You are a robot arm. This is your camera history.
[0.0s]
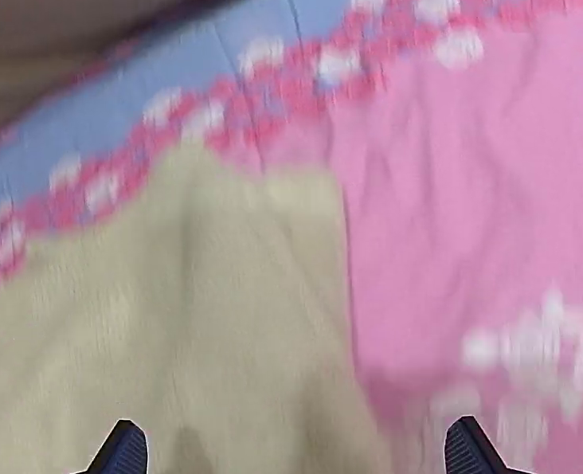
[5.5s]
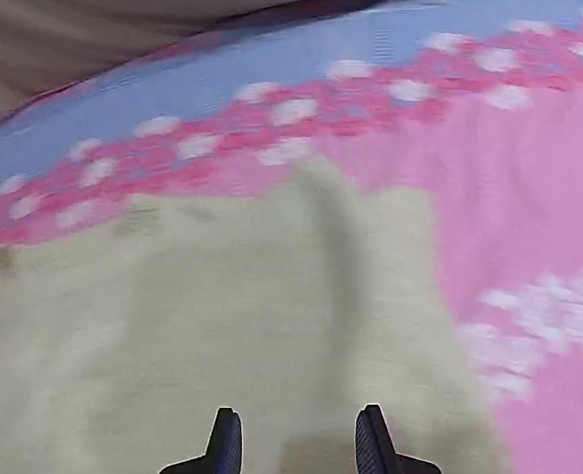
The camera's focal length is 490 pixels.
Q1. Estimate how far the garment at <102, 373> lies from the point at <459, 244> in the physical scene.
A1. 22.6 cm.

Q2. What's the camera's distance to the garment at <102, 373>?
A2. 27.3 cm.

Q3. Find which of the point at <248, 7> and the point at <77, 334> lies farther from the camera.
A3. The point at <248, 7>.

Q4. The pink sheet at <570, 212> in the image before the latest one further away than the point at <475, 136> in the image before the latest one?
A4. Nope.

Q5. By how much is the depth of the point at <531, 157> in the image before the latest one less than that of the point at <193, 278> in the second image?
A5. 7.6 cm.

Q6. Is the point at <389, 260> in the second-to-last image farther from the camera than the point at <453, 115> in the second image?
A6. Nope.

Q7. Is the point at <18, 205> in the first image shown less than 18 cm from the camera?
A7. Nope.

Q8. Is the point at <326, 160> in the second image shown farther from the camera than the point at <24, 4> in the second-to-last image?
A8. Nope.

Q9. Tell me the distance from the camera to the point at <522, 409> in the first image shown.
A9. 16.0 cm.

